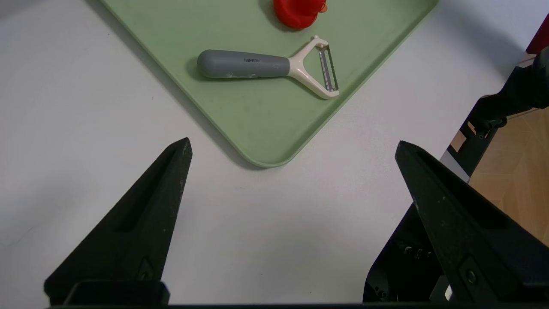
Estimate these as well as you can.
Operator: does the camera sit more than 14cm from the spot at (x=180, y=74)
Yes or no?
Robot: Yes
Operator: The spot at (x=306, y=130) or the spot at (x=171, y=111), which one's closer?
Robot: spot at (x=171, y=111)
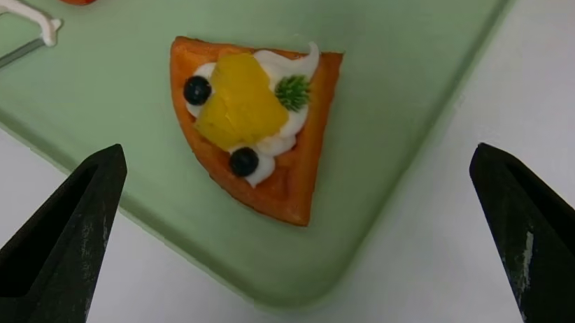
Operator: does the camera sit more than 9.7cm from the spot at (x=338, y=90)
Yes or no?
Robot: Yes
Operator: The spot at (x=36, y=135) or the spot at (x=402, y=279), which one's closer?
Robot: spot at (x=402, y=279)
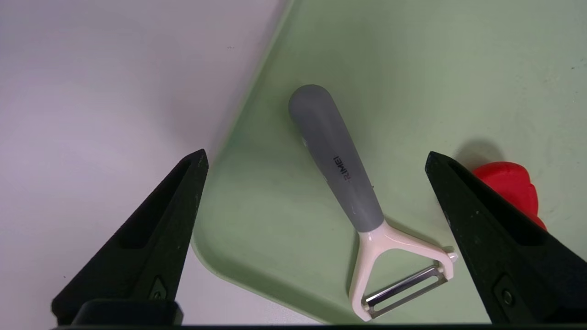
Operator: does the camera sit more than 40cm from the spot at (x=308, y=19)
Yes or no?
Robot: No
Operator: The spot at (x=222, y=57) or the spot at (x=563, y=298), which one's closer?
Robot: spot at (x=563, y=298)
